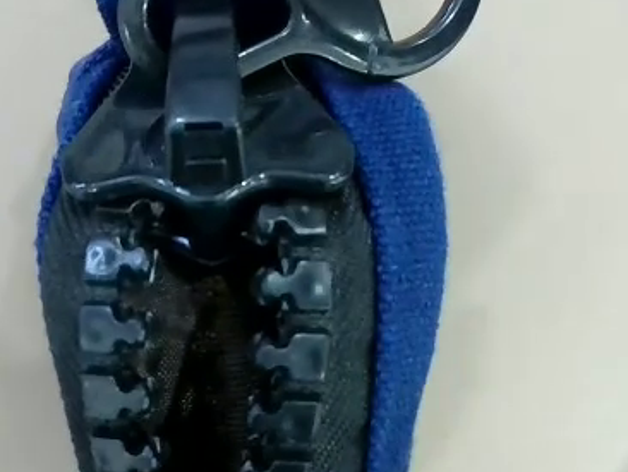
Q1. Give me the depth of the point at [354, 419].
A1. 7.5 cm, roughly.

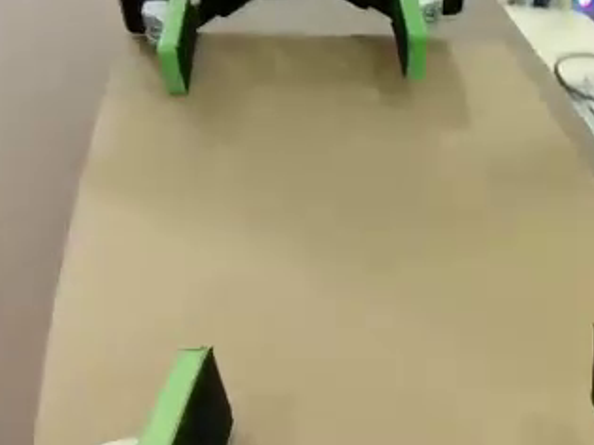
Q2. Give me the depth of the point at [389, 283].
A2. 19.5 cm, roughly.

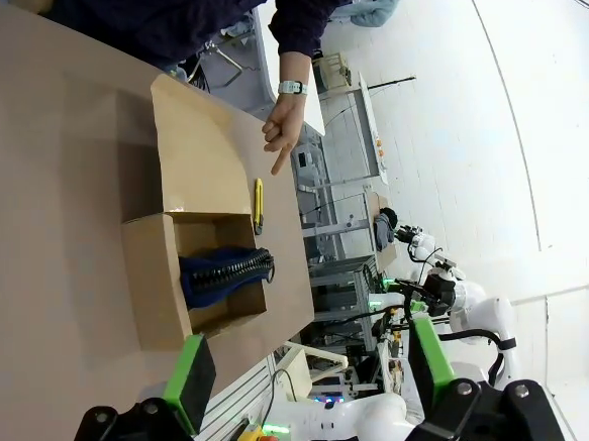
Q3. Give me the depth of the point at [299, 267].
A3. 106.8 cm, roughly.

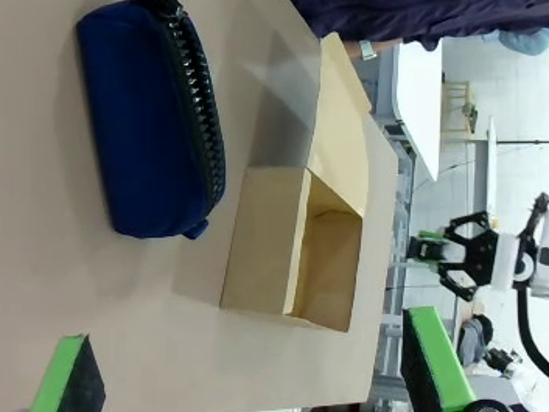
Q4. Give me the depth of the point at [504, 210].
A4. 428.8 cm, roughly.

